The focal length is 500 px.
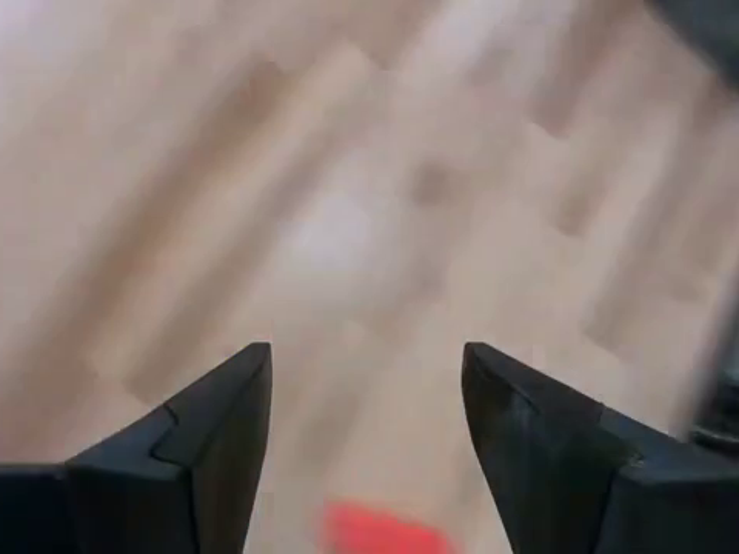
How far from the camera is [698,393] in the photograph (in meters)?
0.390

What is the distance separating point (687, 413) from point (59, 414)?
424mm

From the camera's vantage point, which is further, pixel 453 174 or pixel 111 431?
pixel 453 174

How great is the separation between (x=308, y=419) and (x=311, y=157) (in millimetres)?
170

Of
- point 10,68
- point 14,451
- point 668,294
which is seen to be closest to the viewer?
point 14,451

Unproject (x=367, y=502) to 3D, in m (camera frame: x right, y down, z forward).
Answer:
(-0.002, 0.138, 0.303)

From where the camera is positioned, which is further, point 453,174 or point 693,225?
point 693,225

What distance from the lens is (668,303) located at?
397mm

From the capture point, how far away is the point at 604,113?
41.5cm

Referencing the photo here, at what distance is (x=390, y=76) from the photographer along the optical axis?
36.5 centimetres

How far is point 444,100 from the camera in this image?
1.225ft

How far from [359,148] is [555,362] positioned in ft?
0.663

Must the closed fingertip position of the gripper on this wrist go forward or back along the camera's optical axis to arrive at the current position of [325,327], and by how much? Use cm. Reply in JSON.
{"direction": "forward", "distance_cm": 20.6}

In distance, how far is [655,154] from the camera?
0.422m

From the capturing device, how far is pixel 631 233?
40.0cm

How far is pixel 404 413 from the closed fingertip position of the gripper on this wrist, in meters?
0.222

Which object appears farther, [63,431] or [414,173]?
[414,173]

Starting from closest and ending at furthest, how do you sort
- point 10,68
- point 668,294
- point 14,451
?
1. point 14,451
2. point 10,68
3. point 668,294

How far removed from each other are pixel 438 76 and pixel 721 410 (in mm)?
325

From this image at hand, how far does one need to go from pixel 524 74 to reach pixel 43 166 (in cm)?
34.9

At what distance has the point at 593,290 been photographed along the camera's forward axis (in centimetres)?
38.0

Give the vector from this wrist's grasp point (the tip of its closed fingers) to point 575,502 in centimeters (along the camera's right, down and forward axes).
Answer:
(2.7, 1.1, -4.0)

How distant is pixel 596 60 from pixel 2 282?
46.1 cm

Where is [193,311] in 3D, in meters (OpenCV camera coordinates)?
(-0.107, 0.021, 0.293)

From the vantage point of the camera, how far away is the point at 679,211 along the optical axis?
1.371 ft

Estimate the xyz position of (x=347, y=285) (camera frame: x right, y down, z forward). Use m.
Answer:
(-0.015, 0.006, 0.324)

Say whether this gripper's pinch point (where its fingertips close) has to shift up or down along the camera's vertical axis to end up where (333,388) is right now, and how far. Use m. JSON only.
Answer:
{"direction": "down", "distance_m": 0.050}
